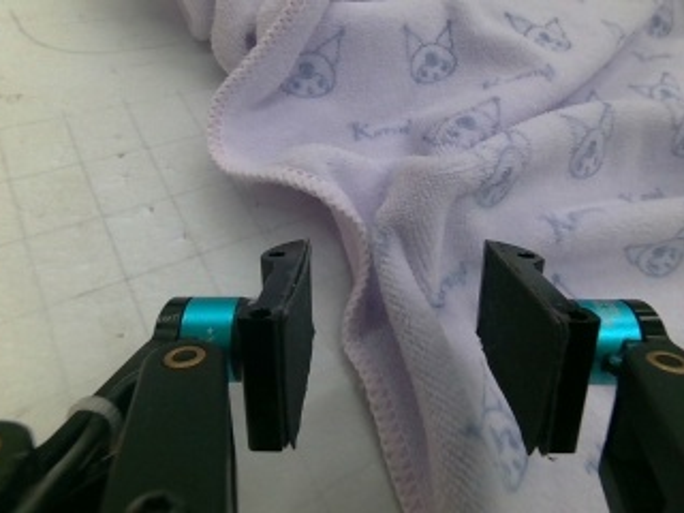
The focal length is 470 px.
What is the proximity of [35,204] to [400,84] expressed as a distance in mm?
123

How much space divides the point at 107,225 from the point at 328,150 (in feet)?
0.220

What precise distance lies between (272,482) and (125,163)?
107mm

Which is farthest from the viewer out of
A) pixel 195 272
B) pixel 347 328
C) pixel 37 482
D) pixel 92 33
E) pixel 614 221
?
pixel 92 33

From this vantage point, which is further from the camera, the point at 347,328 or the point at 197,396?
the point at 347,328

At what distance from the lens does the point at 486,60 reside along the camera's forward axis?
0.565 feet

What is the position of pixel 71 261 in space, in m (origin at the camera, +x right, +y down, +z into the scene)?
(-0.073, 0.001, 0.126)

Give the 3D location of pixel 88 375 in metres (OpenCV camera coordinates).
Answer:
(-0.059, 0.028, 0.110)

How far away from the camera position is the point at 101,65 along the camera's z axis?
17.6cm

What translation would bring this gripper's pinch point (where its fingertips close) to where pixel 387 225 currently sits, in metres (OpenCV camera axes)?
(-0.001, -0.015, 0.001)

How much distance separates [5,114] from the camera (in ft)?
0.504

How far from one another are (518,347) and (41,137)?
0.155 metres

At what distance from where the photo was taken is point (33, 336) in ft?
0.370

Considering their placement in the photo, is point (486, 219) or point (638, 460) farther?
point (486, 219)

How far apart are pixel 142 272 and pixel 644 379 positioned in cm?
11.7

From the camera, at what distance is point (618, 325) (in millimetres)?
76

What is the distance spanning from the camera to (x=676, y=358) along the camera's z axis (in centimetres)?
6.7

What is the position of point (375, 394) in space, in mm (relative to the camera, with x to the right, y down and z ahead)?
(8, 32, 107)

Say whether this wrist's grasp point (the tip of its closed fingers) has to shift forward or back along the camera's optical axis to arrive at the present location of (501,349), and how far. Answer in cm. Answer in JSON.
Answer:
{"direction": "back", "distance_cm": 2.5}

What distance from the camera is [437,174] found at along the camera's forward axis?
122mm

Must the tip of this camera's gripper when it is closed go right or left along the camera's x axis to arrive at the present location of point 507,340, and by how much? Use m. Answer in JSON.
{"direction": "right", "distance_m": 0.019}

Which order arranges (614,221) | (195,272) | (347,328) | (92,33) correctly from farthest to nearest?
(92,33)
(614,221)
(195,272)
(347,328)

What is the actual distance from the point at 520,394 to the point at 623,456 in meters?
0.019

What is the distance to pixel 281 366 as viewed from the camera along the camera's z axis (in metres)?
0.073

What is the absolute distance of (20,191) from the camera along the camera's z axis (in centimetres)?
13.7

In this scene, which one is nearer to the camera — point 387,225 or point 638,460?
point 638,460

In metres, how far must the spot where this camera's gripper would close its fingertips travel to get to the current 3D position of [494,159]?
0.056
